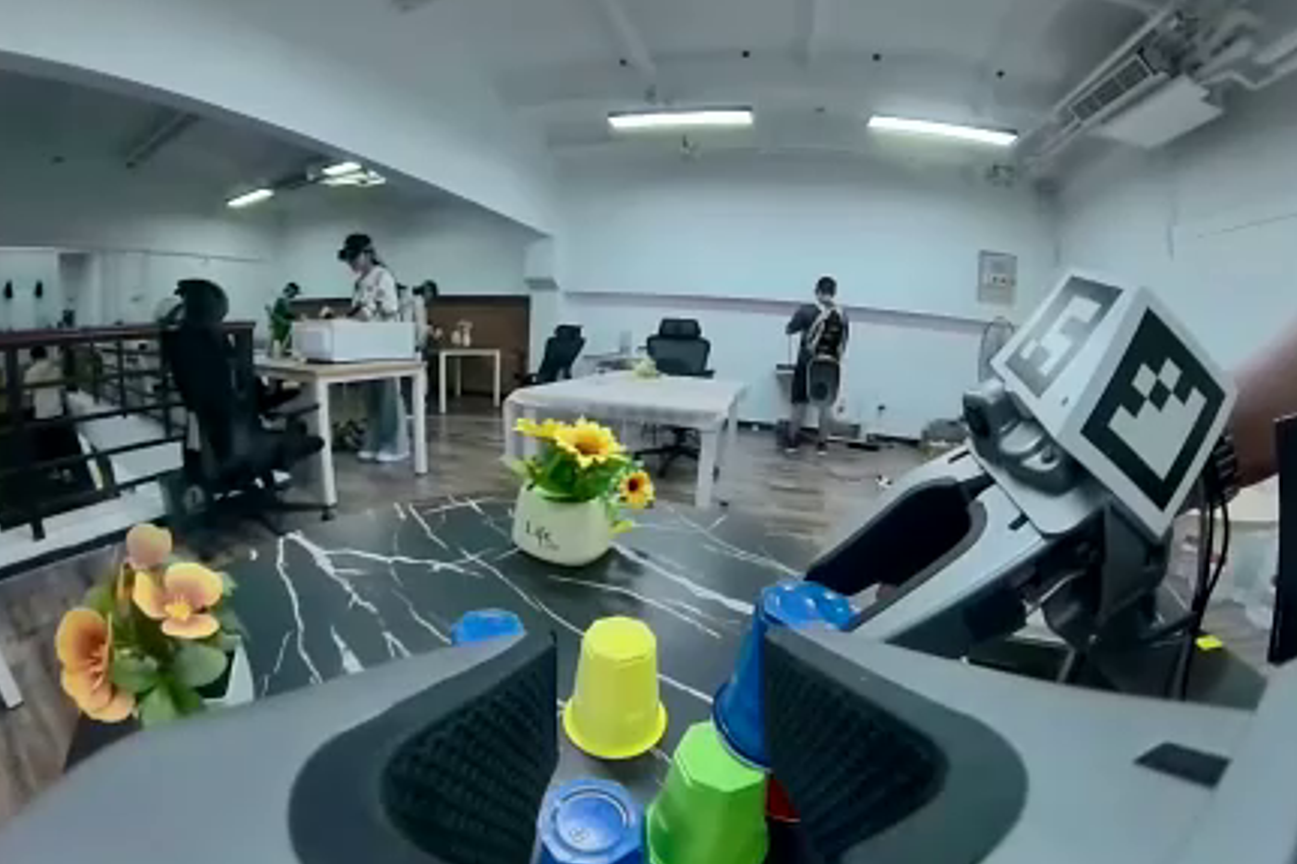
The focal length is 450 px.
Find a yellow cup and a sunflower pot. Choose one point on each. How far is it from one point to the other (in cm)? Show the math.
Yellow cup: at (612, 714), depth ≈ 27.1 cm
Sunflower pot: at (558, 534), depth ≈ 52.4 cm
Difference in the image plane ≈ 10.3 cm
Depth difference = 52.4 − 27.1 = 25.3 cm
Straight-line distance = √(difference in the image plane² + depth difference²) = √(10.3² + 25.3²) = 27.3 cm
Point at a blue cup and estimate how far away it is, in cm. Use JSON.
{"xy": [792, 603], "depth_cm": 19.8}
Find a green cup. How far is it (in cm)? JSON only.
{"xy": [705, 817], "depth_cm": 18.2}
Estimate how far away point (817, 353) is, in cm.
410.6
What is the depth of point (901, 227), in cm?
432.7
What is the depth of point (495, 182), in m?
4.026
